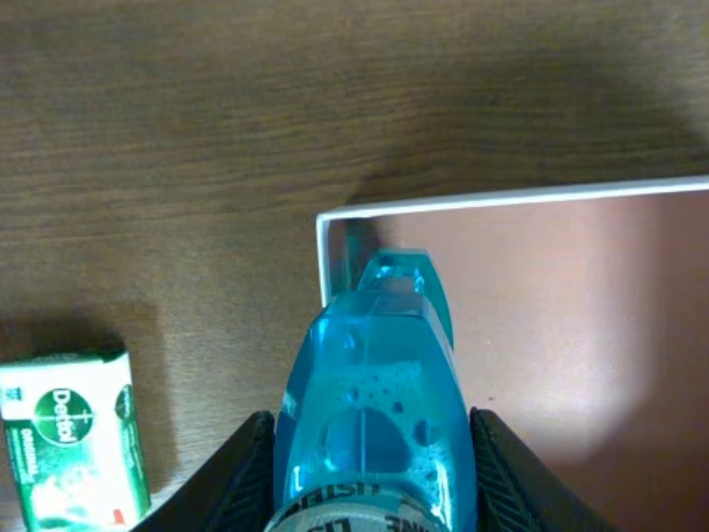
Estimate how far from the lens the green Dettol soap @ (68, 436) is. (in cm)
roughly 23.0 centimeters
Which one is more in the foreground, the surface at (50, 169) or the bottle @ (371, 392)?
the bottle @ (371, 392)
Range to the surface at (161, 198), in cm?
roughly 23.9 centimeters
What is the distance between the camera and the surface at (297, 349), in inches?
roughly 9.6 inches
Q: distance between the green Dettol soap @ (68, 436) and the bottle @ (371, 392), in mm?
roughly 214 millimeters
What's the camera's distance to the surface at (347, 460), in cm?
roughly 7.2 centimeters
